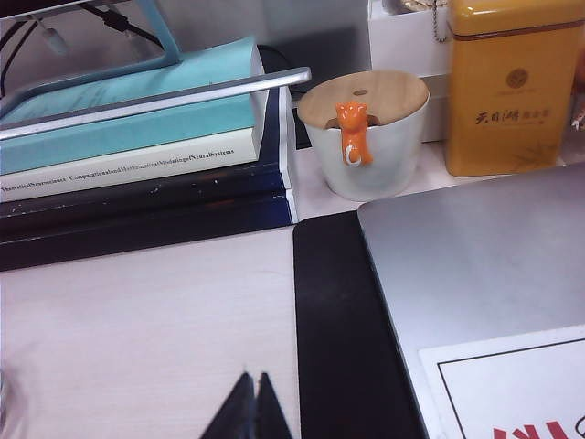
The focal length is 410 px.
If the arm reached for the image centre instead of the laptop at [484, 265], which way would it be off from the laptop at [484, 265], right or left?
left
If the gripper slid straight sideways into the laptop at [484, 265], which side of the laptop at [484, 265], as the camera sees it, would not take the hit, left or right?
right
